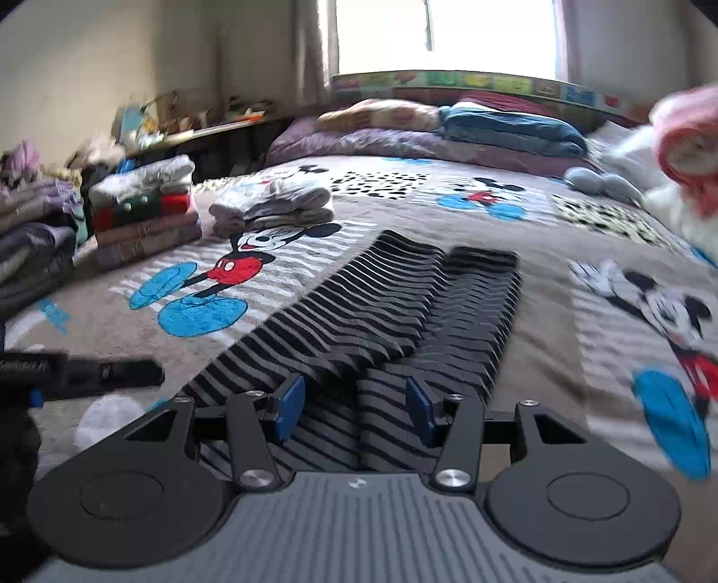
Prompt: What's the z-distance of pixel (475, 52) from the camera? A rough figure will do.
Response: 124 cm

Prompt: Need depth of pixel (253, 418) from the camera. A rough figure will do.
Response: 8 cm

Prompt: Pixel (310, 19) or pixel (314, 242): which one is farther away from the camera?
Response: Pixel (310, 19)

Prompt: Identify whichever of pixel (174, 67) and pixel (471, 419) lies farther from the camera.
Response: Pixel (174, 67)

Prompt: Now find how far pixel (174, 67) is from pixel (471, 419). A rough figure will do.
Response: 229 cm

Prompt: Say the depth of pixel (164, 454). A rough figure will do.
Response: 5 cm

